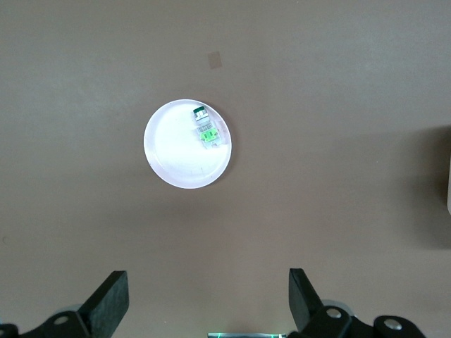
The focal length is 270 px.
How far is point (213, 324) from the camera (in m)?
0.677
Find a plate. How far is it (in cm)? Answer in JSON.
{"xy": [177, 155], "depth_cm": 58.5}
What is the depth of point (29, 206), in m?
0.662
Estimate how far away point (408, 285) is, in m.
0.590
